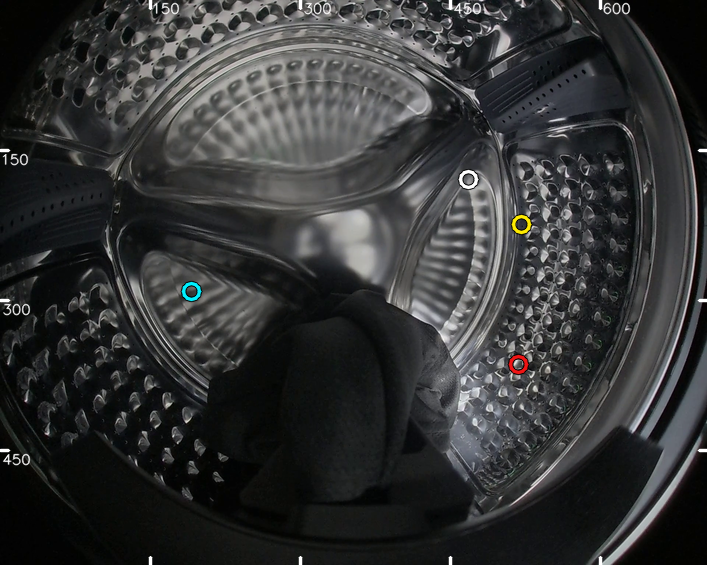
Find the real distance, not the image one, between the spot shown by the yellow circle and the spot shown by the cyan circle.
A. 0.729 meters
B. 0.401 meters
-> B. 0.401 meters
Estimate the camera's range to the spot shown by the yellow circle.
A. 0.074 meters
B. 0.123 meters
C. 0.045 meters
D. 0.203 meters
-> D. 0.203 meters
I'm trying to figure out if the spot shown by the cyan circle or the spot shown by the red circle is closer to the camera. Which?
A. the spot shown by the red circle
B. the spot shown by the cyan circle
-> B. the spot shown by the cyan circle
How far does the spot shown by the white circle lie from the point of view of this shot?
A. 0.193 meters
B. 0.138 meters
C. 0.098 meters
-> A. 0.193 meters
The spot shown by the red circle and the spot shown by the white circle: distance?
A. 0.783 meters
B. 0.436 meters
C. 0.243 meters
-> C. 0.243 meters
